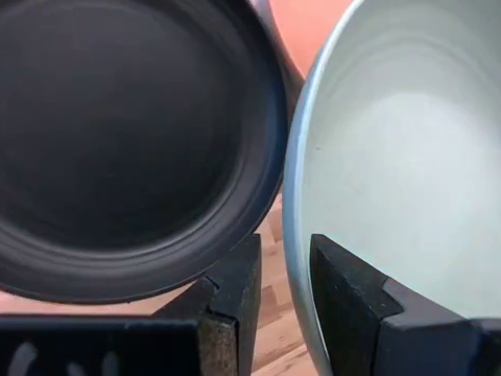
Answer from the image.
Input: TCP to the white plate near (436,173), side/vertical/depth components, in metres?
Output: 0.080 m to the right, 0.005 m up and 0.068 m forward
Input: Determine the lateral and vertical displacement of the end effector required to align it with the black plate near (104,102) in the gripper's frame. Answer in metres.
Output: 0.090 m to the left and 0.039 m up
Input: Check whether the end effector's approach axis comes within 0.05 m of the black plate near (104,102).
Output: no
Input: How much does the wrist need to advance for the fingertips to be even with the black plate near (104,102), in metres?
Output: about 0.081 m
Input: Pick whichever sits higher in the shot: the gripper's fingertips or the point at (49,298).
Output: the gripper's fingertips
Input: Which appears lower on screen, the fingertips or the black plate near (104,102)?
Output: the fingertips
